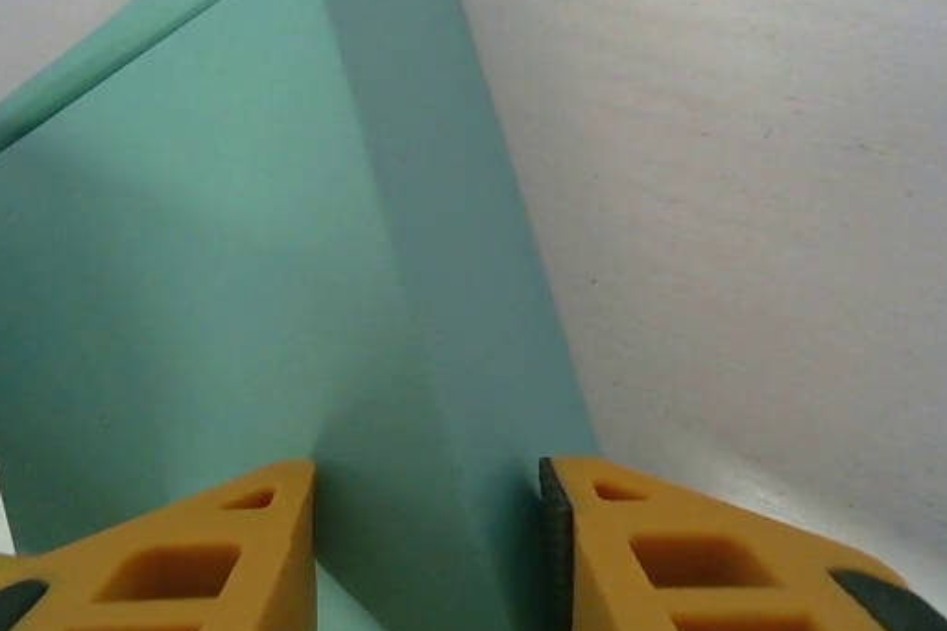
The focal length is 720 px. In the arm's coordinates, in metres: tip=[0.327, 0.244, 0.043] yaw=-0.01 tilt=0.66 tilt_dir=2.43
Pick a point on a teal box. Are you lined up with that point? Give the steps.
Teal box: pixel (237, 237)
Going straight down, the gripper lands at: (447, 500)
Offset right in the image: about -0.022 m
Offset up in the image: about 0.035 m
Image right, in the arm's axes = (cos(yaw), sin(yaw)) = (cos(-0.01), sin(-0.01)) = (1.000, -0.010)
Image up, in the arm's axes = (-sin(yaw), cos(yaw)) = (0.010, 1.000)
Move = offset right * image right + offset up * image up = -0.022 * (1.000, -0.010) + 0.035 * (0.010, 1.000) = (-0.022, 0.035) m
New position = tip + move = (0.327, 0.244) + (-0.022, 0.035) = (0.305, 0.279) m
Distance to move = sqrt((-0.022)^2 + 0.035^2) = 0.041 m
Lined up (within 0.02 m)? 0.041 >= 0.02, so no
